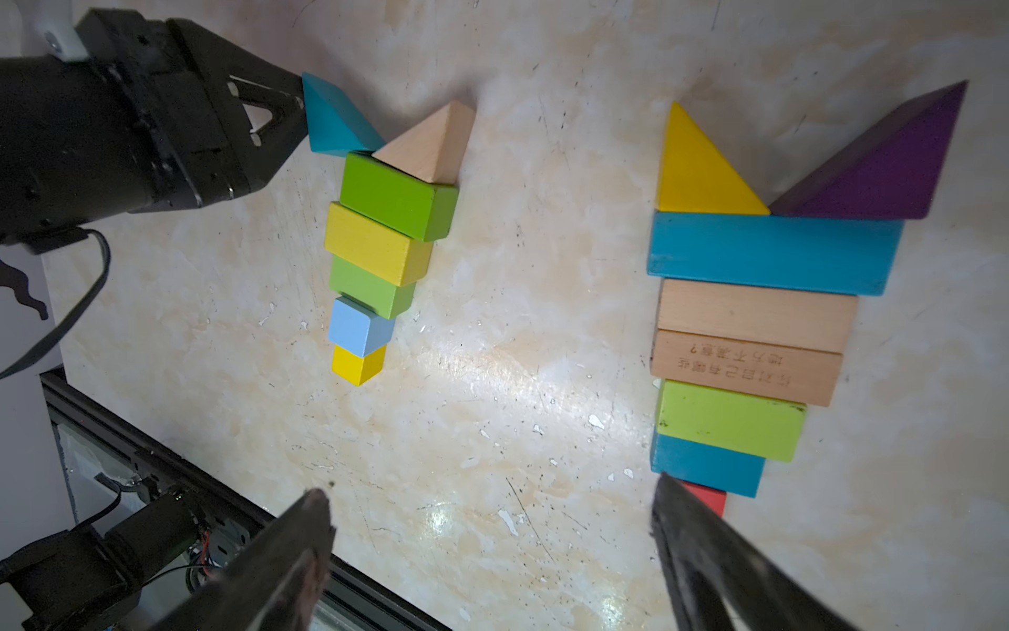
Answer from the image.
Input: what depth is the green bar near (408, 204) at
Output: ~19.7 centimeters
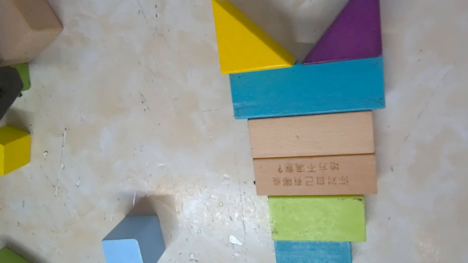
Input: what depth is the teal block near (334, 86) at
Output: ~19.9 centimeters
